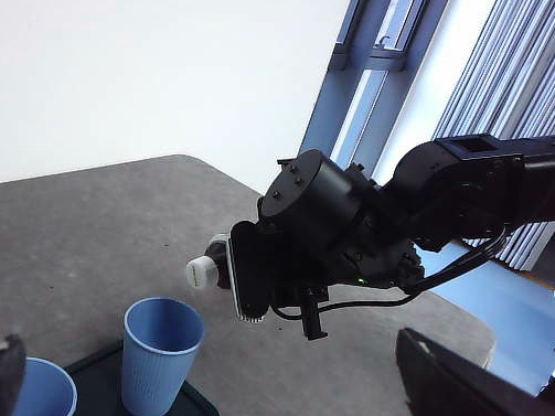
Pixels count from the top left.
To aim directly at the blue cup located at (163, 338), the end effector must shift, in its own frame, down.
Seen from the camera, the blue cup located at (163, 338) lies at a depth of 55.2 centimeters.
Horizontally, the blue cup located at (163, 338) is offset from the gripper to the left.
